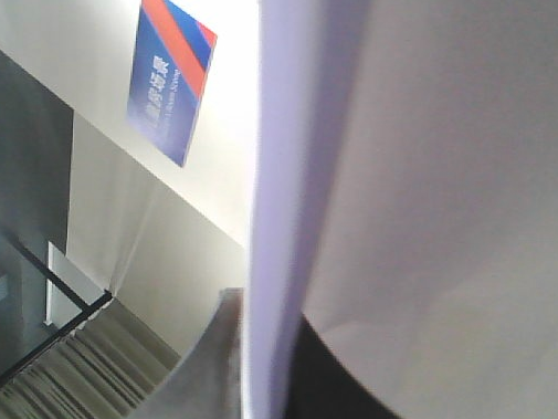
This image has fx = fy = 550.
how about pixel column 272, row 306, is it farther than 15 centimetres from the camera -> nope
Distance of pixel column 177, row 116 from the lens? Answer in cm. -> 178.3 centimetres
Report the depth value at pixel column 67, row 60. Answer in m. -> 1.936 metres
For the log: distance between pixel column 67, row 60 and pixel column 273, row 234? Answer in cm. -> 202.3 centimetres
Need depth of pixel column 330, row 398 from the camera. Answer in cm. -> 7.7 centimetres
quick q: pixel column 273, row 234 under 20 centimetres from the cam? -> yep
